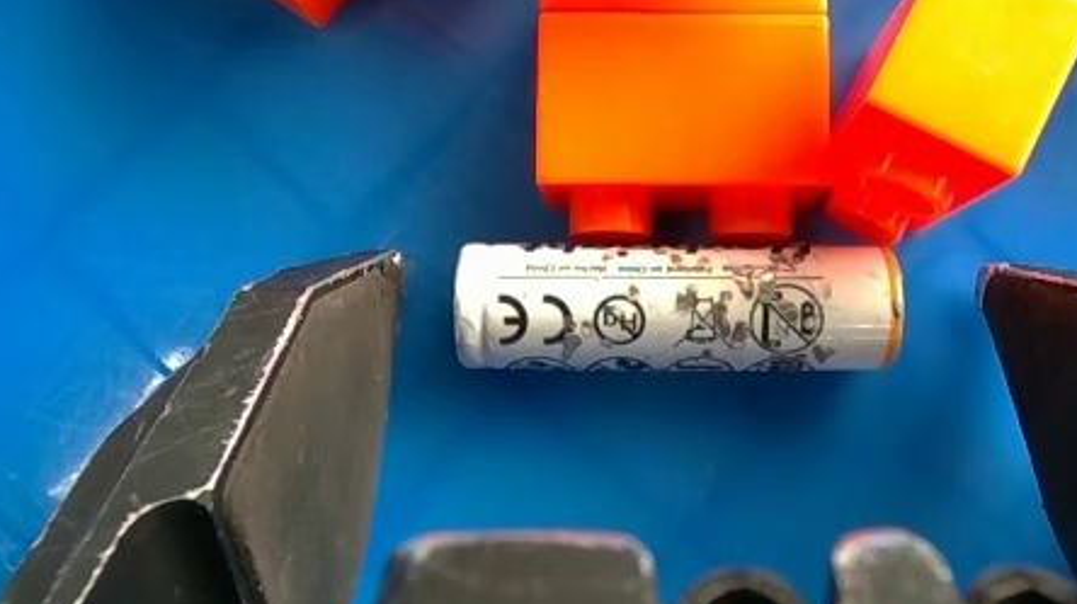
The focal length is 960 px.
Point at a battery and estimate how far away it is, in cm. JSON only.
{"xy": [682, 309], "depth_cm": 10.0}
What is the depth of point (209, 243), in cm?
11.6
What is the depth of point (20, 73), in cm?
11.9
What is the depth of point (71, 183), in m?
0.117
